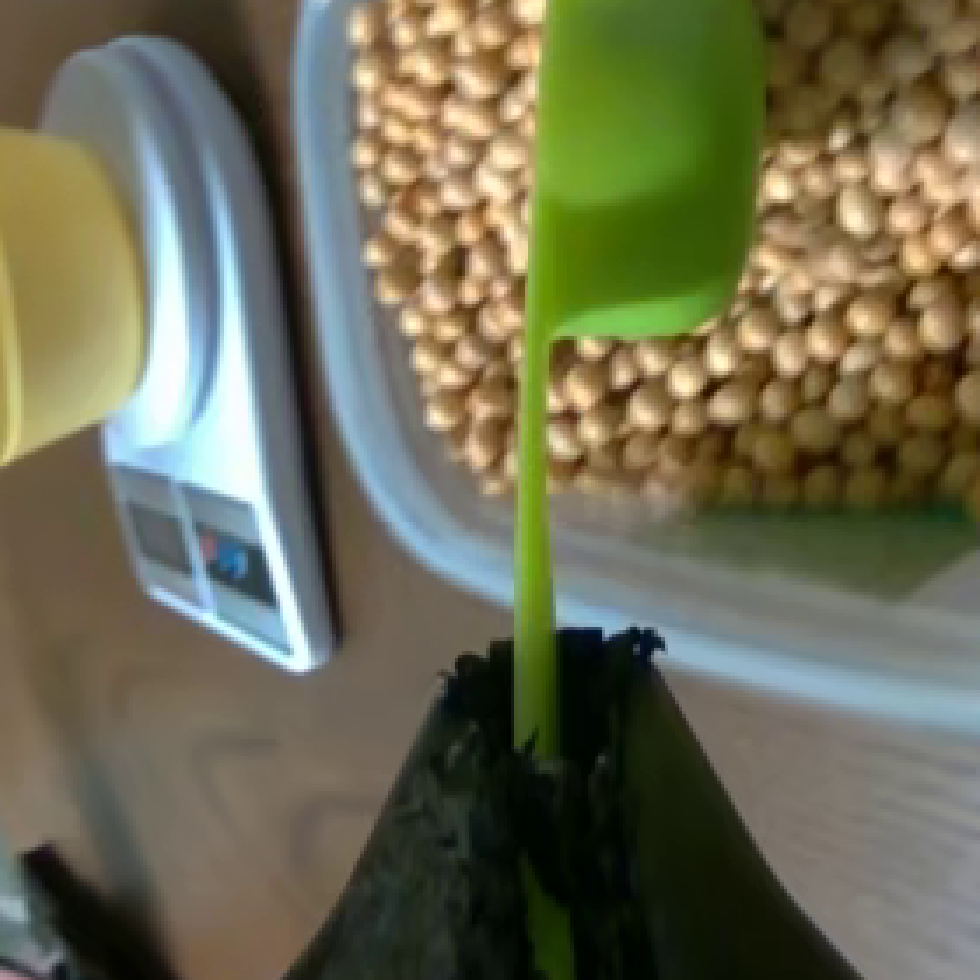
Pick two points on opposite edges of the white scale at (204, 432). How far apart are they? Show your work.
Physical span ≈ 21.6 cm
Opposite edges: (132, 41), (247, 646)
Span in pixels = √((247 − 132)² + (646 − 41)²) = 616 px
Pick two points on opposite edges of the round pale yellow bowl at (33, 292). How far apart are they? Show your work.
Physical span ≈ 10.0 cm
Opposite edges: (10, 131), (54, 440)
Span in pixels = √((54 − 10)² + (440 − 131)²) = 312 px
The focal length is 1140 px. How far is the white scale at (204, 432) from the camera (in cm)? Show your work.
Distance = focal length × physical span / span in pixels = 1140 × 21.6 / 616 = 40.0 cm
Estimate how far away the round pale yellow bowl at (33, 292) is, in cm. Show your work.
Distance = focal length × physical span / span in pixels = 1140 × 10.0 / 312 = 36.5 cm
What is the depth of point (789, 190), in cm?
14.9
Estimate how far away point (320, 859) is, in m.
0.43
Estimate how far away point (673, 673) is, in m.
0.26
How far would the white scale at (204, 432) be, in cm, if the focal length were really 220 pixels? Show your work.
Distance = focal length × physical span / span in pixels = 220 × 21.6 / 616 = 7.7 cm
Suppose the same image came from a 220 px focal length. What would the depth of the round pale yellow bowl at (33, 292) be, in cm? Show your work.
Distance = focal length × physical span / span in pixels = 220 × 10.0 / 312 = 7.1 cm
